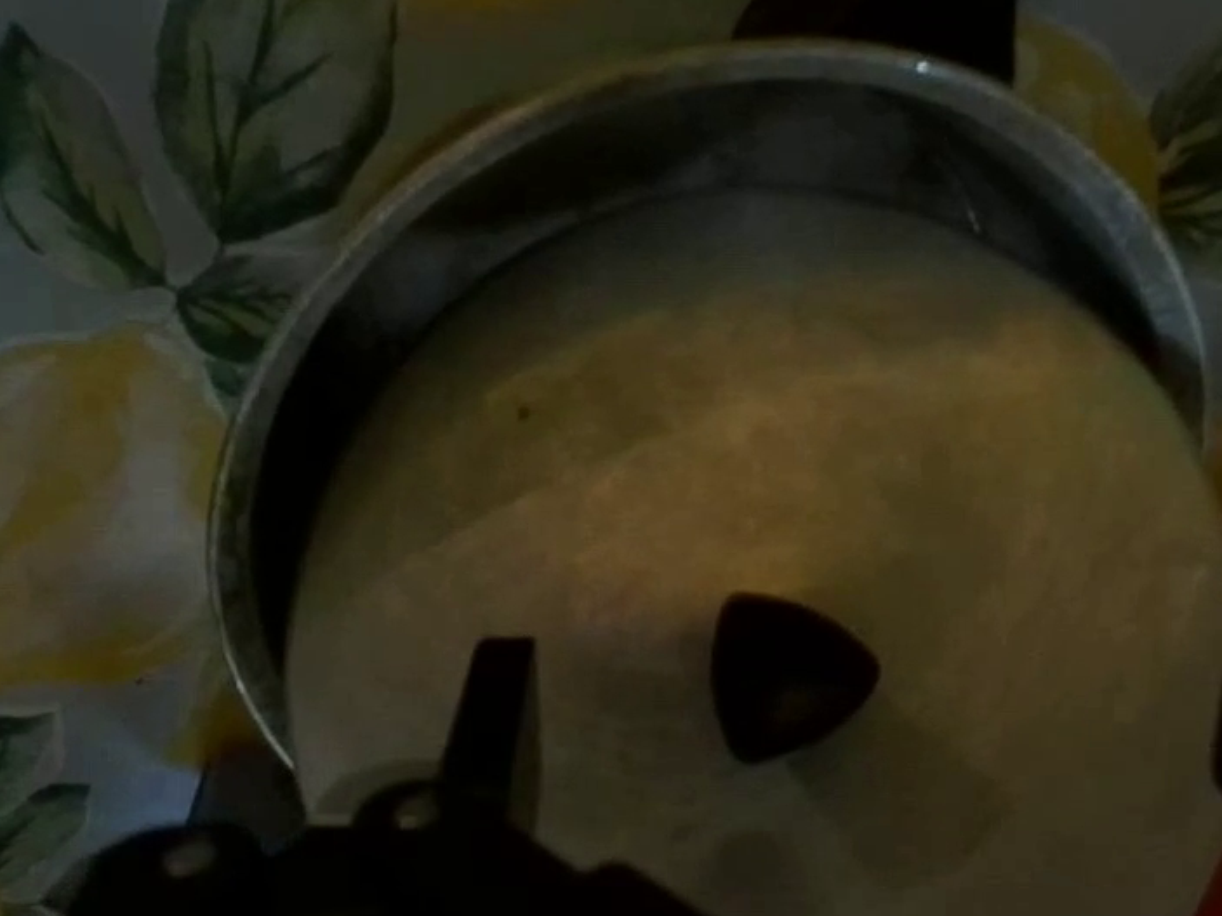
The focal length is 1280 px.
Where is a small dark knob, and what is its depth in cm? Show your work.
Position in the image: (790, 661)
Edge pixels: (711, 677), (876, 677)
Apparent size = 876 - 711 = 165 px
Physical size ≈ 2.1 cm
Depth = focal length · physical size / apparent size = 1280 · 2.1 / 165 = 16.3 cm
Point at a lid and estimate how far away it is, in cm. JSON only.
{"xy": [758, 395], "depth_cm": 19.9}
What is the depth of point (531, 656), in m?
0.15
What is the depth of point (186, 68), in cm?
20.4
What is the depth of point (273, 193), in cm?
21.8
